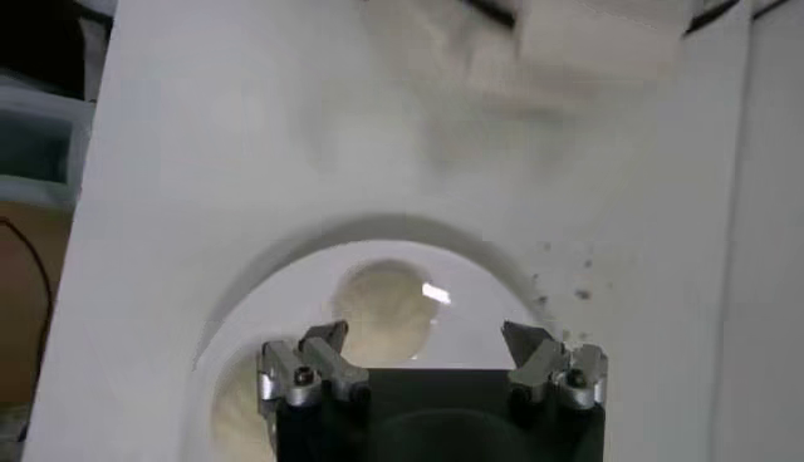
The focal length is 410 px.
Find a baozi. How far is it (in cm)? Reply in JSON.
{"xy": [385, 308], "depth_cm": 34.7}
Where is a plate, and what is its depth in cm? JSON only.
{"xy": [258, 295], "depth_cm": 32.0}
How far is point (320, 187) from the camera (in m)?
0.348
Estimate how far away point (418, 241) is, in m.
0.355
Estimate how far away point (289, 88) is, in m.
0.347
